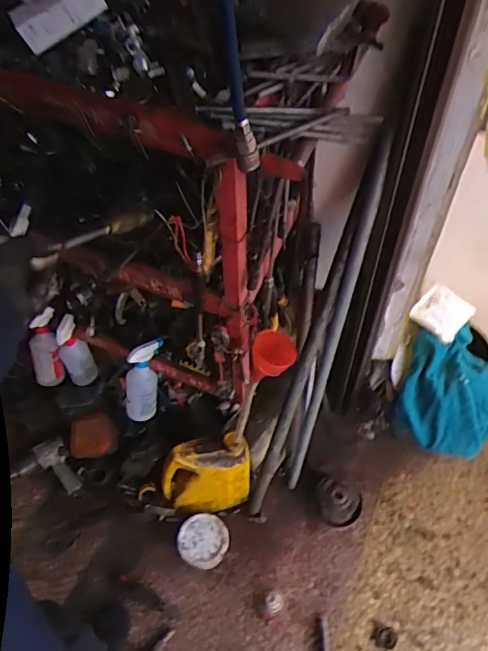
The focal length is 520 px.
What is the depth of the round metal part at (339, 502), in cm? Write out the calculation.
Edge pixels: (332, 478), (332, 527)
Real size across the view ≈ 13.2 cm
Size in the image = 527 − 478 = 49 px
Distance = focal length × real size / size in the image = 520 × 13.2 / 49 = 140.1 cm
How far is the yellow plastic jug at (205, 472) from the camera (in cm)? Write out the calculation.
Edge pixels: (161, 474), (250, 474)
Real size across the view ≈ 22.4 cm
Size in the image = 250 − 161 = 89 px
Distance = focal length × real size / size in the image = 520 × 22.4 / 89 = 130.9 cm
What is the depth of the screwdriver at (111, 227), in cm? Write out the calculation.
Edge pixels: (55, 250), (150, 209)
Real size across the view ≈ 14.5 cm
Size in the image = √((150 − 55)² + (250 − 209)²) = 103 px
Distance = focal length × real size / size in the image = 520 × 14.5 / 103 = 73.2 cm
